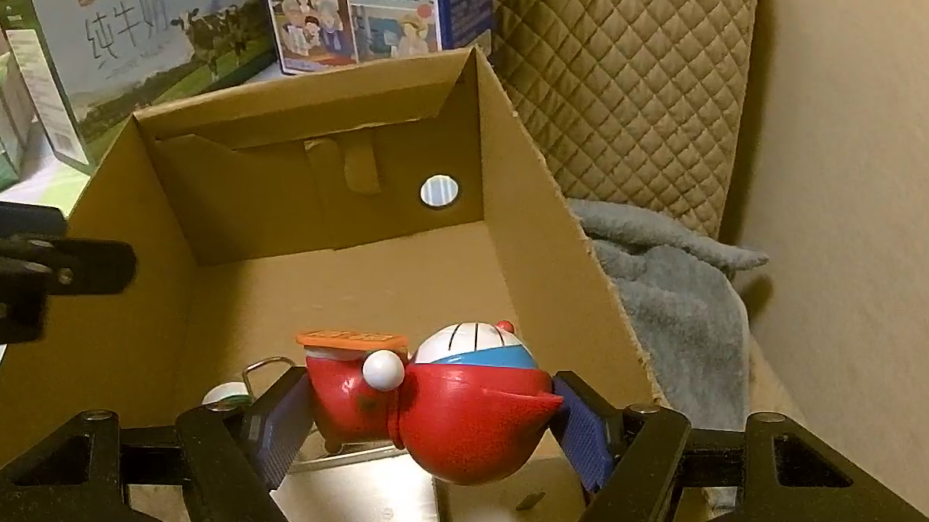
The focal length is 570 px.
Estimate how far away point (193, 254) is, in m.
0.375
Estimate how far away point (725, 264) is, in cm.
67.7
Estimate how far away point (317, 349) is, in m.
0.138
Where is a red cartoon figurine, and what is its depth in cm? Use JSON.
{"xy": [469, 407], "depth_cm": 12.0}
